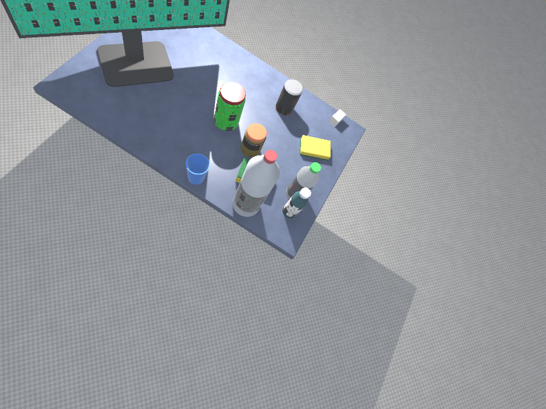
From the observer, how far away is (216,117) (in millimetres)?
1151

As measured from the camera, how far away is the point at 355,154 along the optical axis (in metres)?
2.314

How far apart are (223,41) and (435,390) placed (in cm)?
199.1

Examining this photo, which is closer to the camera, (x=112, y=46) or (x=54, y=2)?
(x=54, y=2)

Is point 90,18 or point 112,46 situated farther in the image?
point 112,46

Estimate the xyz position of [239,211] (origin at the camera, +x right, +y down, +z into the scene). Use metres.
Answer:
(-0.103, 0.022, 1.077)

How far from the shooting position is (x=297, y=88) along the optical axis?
118.2cm

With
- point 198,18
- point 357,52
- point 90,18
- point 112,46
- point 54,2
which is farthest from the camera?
point 357,52

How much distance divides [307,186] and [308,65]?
1.734 metres

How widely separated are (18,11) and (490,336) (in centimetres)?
259.0

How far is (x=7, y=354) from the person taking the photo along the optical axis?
1.458 m

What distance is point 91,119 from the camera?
1.084 m

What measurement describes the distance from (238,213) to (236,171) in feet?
0.481

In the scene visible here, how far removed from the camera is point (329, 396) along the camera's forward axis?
5.641 feet

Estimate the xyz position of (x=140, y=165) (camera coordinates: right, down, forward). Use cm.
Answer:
(-71.5, -21.2, 190.8)

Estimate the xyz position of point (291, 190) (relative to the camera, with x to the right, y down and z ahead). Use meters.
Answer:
(0.057, -0.044, 1.119)

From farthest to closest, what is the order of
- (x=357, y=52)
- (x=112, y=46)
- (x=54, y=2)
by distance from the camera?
(x=357, y=52) → (x=112, y=46) → (x=54, y=2)

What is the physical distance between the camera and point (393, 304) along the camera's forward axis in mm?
1988

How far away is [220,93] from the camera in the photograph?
3.489 feet

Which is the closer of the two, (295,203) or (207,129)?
(295,203)

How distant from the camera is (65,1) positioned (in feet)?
3.007

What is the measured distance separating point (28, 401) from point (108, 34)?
145.8cm

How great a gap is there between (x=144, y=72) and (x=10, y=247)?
108.0 cm
